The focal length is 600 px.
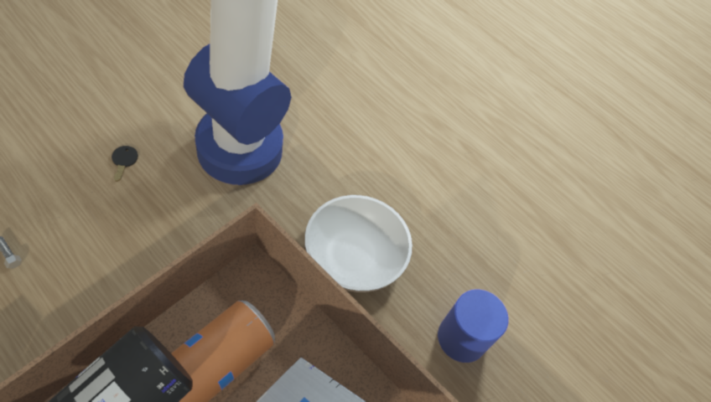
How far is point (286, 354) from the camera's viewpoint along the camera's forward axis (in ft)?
1.87

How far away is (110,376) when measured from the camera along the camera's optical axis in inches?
16.66

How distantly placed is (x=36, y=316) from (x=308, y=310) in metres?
0.26

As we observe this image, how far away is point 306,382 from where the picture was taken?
0.47 metres

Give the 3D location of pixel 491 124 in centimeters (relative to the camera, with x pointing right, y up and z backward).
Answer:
(17.7, 10.0, -77.2)

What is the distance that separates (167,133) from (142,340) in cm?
32.1

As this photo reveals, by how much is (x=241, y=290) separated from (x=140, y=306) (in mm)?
103

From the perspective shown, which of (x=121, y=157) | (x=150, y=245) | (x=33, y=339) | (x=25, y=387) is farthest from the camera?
(x=121, y=157)

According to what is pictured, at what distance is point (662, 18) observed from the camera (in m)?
0.94

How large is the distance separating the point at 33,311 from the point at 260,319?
8.70 inches

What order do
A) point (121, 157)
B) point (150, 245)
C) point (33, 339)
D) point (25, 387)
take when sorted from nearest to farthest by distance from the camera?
point (25, 387) → point (33, 339) → point (150, 245) → point (121, 157)

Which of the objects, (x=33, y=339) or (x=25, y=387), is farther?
(x=33, y=339)

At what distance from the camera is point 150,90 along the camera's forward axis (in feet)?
2.38

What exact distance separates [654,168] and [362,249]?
41.1cm

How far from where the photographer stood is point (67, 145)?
665 mm

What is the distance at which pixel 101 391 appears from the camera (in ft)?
1.37

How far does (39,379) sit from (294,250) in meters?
0.24

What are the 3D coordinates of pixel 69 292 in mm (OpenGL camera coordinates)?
(-277, -89, -576)

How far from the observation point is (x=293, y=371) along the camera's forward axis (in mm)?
494

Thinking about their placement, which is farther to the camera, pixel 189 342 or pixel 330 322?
pixel 330 322

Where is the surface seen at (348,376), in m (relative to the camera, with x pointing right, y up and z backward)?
(-0.007, -0.168, -0.567)

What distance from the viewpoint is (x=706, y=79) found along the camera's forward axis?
879 mm

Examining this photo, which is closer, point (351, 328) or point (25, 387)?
point (25, 387)
